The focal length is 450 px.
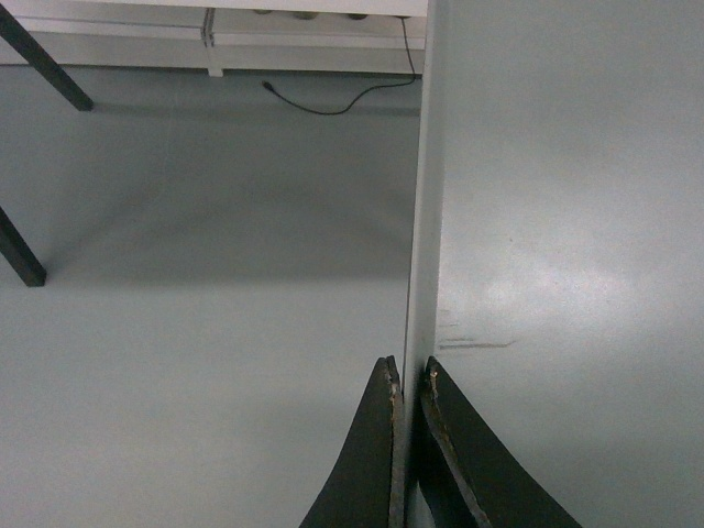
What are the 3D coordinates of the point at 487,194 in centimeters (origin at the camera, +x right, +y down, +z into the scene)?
(3.4, -2.1, 12.1)

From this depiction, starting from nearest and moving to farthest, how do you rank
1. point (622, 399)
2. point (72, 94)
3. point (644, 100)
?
point (622, 399) < point (644, 100) < point (72, 94)

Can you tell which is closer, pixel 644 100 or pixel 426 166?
pixel 426 166

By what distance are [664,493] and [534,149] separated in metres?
0.092

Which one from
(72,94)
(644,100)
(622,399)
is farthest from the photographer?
(72,94)

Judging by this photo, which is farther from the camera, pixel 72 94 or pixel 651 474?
pixel 72 94

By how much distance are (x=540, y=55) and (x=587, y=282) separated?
2.77 inches

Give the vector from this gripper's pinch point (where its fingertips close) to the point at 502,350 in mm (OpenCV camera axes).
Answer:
(25, -4, 7)

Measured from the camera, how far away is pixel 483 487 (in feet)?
0.209

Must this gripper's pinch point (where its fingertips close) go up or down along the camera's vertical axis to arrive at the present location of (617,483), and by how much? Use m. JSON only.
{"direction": "down", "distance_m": 0.026}

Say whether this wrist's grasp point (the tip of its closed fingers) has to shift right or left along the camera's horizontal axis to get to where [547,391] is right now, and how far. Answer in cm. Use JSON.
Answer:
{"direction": "right", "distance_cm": 3.3}

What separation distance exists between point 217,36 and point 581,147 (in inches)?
49.45

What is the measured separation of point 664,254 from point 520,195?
4.2cm

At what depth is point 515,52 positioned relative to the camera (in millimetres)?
131

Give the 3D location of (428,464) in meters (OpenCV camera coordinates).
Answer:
(0.012, 0.036, 0.084)

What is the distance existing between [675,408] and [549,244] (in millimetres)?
52

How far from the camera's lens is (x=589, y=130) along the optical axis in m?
0.126

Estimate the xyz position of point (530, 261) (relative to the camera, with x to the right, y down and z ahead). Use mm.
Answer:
(42, -3, 112)

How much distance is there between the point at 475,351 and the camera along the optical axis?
0.363ft

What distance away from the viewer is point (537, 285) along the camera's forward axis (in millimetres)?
110

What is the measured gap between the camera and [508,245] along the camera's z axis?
11.5 cm

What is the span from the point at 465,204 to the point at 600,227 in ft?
0.112

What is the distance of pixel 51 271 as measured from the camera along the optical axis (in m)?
1.001

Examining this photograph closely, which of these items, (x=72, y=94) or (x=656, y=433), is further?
(x=72, y=94)

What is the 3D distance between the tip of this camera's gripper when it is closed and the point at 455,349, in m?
0.019

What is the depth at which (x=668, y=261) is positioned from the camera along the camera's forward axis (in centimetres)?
12.0

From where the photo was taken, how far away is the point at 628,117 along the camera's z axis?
12.7 cm
